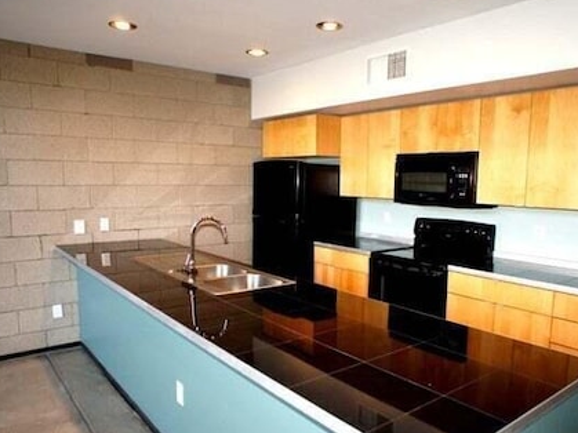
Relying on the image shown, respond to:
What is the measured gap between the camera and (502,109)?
3.07 m

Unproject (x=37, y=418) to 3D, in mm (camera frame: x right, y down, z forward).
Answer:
(-1558, 1262, 2885)

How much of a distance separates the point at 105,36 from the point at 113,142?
935 mm

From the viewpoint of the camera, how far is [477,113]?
3.21 metres

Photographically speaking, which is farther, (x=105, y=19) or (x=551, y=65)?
(x=105, y=19)

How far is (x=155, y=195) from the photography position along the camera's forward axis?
434 centimetres

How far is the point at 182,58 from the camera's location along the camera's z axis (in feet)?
13.3

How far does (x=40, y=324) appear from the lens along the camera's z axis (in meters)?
3.90

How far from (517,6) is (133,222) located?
340 cm

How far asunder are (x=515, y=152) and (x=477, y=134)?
0.31 m

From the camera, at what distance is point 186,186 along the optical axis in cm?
450

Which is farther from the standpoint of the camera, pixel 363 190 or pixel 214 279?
pixel 363 190

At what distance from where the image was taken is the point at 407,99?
3439mm

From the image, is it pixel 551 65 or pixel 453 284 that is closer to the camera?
pixel 551 65

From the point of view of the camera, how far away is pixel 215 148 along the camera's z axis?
4.64 metres

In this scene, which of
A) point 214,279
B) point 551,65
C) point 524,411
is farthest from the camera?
point 214,279

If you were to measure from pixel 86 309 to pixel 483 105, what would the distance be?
3.45 meters

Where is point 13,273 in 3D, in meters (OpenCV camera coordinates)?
(-2.18, 0.46, 3.75)

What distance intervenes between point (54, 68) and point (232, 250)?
2229 mm

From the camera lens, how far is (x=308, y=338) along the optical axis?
1691 mm

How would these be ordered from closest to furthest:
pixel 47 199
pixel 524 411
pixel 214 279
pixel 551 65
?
pixel 524 411
pixel 551 65
pixel 214 279
pixel 47 199

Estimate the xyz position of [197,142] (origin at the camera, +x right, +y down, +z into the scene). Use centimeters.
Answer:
(-87, -70, 454)

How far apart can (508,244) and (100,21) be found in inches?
130
